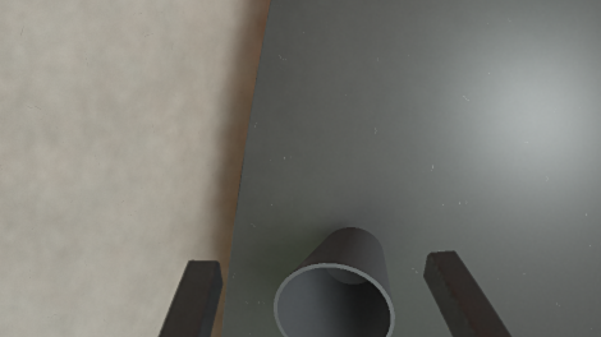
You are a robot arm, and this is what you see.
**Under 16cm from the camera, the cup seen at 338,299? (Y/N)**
N.

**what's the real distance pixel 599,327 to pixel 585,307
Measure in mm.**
Straight line: 44mm.

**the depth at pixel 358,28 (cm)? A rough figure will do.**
Looks like 30cm.

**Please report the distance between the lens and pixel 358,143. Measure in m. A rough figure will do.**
Looks like 0.33m.

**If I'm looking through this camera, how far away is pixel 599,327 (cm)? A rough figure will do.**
Roughly 29cm.

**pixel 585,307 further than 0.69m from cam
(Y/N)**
N.

